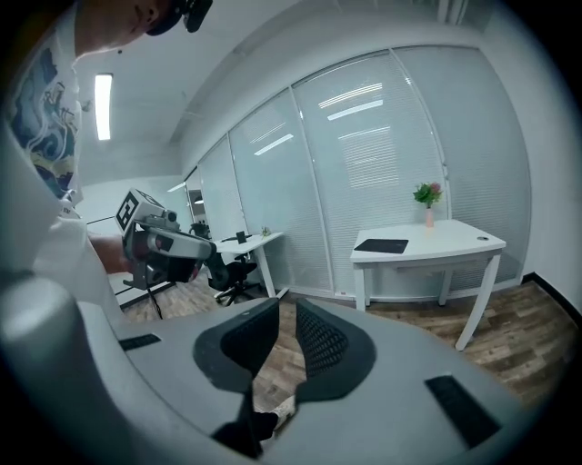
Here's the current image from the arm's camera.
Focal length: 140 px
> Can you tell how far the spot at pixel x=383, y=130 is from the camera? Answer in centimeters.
Roughly 86.1 centimeters.
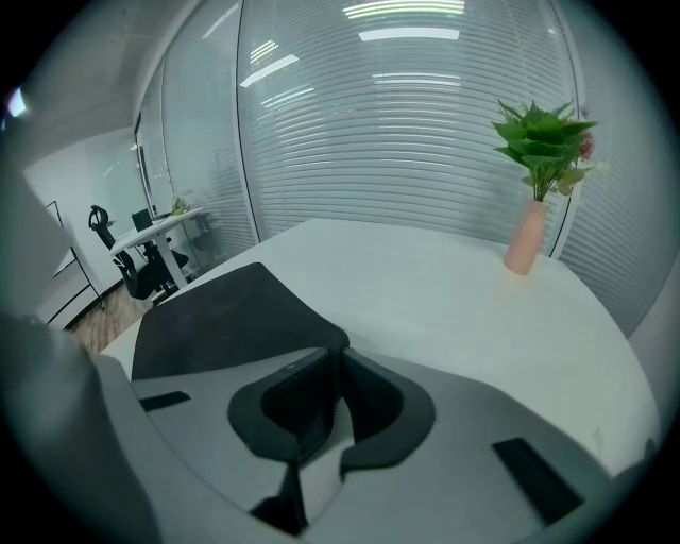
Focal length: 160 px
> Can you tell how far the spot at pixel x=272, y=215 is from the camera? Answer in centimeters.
Roughly 61.5 centimeters.
